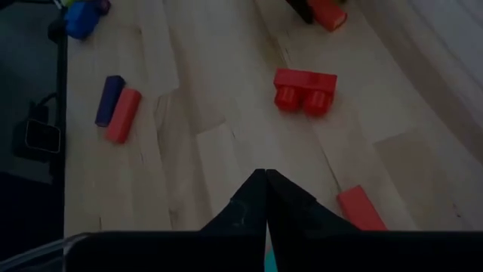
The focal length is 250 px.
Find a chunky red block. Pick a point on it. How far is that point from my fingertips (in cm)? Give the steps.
Where the fingertips would meet: pixel (267, 179), depth ≈ 10.9 cm
Chunky red block: pixel (306, 88), depth ≈ 25.4 cm
Ahead = object depth - fingertip depth = 25.4 - 10.9 = 14.5 cm
Right of the fingertips ≈ 5.4 cm
Down from the fingertips ≈ -6.9 cm
Straight-line distance = sqrt(ahead^2 + right^2 + down^2) = sqrt(14.5^2 + 5.4^2 + (-6.9)^2) = 16.9 cm
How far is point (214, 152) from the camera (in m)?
0.292
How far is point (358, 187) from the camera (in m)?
0.229
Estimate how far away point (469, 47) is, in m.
0.254
